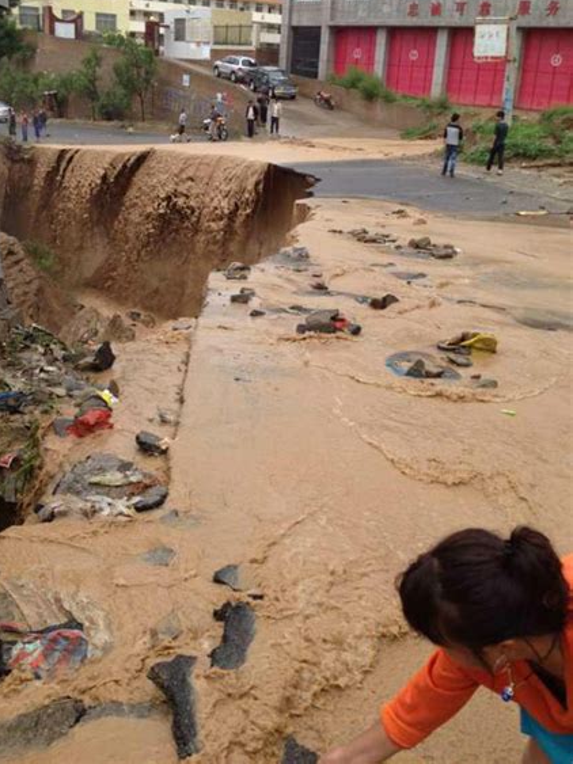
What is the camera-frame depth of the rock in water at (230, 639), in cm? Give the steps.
Edge pixels: (236, 601), (230, 670)
Actual span across the view: about 27.5 cm
Span in the image = sqrt((236 - 230)^2 + (670 - 601)^2) = 69 px
Focal length: about 800 px
Distance from the camera = focal length * actual span / span in the image = 800 * 27.5 / 69 = 318.8 cm
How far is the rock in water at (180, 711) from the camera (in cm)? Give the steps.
Edge pixels: (163, 660), (197, 753)
Actual span across the view: about 35.0 cm
Span in the image = sqrt((197 - 163)^2 + (753 - 660)^2) = 99 px
Distance from the camera = focal length * actual span / span in the image = 800 * 35.0 / 99 = 282.8 cm
